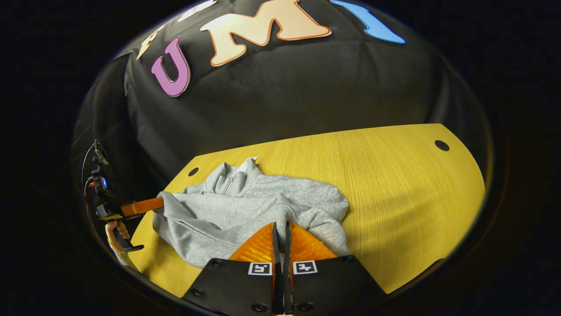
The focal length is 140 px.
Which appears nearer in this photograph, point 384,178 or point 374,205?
point 374,205

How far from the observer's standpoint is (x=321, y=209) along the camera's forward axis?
0.161 meters

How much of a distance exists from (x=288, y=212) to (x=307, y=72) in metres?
0.404

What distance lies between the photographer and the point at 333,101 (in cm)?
37.7

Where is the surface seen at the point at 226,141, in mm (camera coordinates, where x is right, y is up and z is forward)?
(-235, 98, 570)

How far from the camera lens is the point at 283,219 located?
0.136m

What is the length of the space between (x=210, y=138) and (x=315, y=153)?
0.463 metres

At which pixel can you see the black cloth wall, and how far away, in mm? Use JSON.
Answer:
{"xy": [285, 96], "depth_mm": 395}

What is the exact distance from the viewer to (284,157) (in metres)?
0.423

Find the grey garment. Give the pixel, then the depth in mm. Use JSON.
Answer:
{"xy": [263, 206], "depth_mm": 239}

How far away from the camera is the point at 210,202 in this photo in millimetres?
279

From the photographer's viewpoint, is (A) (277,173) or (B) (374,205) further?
(A) (277,173)

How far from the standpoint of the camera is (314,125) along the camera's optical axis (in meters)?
0.451

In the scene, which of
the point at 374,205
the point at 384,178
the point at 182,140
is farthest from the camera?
the point at 182,140

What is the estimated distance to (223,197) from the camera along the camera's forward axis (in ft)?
0.912

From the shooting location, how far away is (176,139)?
61.5 centimetres

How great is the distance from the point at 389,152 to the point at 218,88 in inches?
22.64

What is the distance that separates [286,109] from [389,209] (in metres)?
0.414

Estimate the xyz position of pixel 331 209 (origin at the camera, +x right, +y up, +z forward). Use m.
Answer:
(0.071, -0.076, 0.181)
